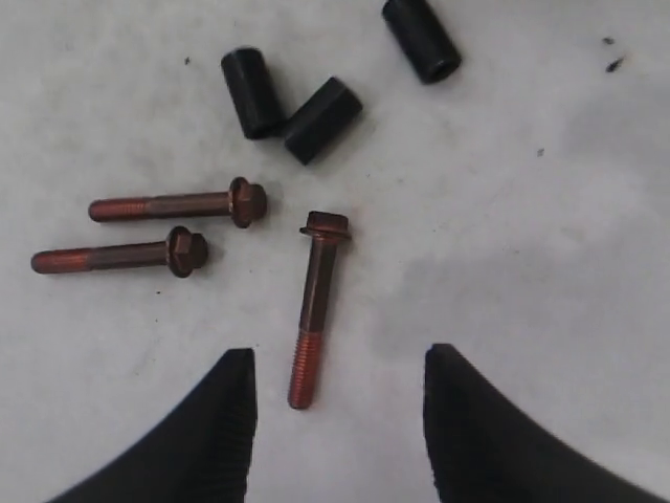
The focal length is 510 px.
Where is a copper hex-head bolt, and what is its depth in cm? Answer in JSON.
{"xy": [327, 227], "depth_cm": 18.6}
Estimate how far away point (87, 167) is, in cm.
21.0
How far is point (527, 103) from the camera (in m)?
0.19
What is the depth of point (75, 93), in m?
0.21
